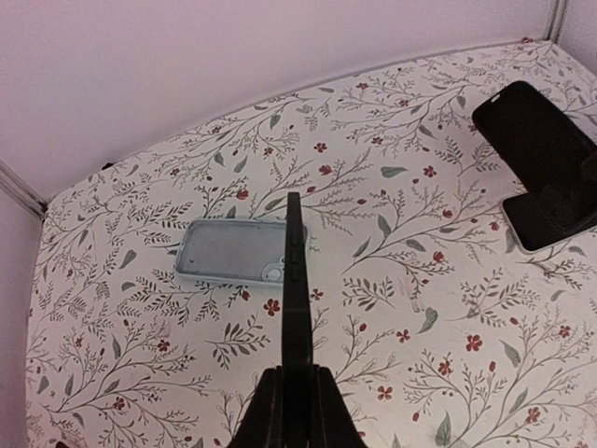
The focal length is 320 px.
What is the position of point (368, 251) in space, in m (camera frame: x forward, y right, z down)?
(0.317, 0.074, 0.032)

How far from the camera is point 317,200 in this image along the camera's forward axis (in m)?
0.362

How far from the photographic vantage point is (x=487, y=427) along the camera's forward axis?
0.201 meters

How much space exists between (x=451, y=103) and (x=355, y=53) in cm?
18.1

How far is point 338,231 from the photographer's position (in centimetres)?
33.6

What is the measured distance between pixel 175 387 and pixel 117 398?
0.082 m

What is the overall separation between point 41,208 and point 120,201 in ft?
0.849

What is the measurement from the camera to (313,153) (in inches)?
15.83

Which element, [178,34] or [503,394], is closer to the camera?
[503,394]

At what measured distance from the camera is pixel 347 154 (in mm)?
391

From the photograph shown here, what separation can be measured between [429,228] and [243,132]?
292 mm

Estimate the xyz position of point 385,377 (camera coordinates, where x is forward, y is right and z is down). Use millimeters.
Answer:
(249, 79, 138)

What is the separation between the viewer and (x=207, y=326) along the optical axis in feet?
1.009

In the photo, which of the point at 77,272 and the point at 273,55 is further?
the point at 273,55

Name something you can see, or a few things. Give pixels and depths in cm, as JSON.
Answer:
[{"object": "pale translucent case", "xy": [234, 253], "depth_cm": 34.4}, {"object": "thin black phone", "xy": [296, 281], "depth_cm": 10.0}]

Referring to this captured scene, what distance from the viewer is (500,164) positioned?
33.6cm

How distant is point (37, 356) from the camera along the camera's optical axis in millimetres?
321

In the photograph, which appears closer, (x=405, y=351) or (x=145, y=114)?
(x=405, y=351)
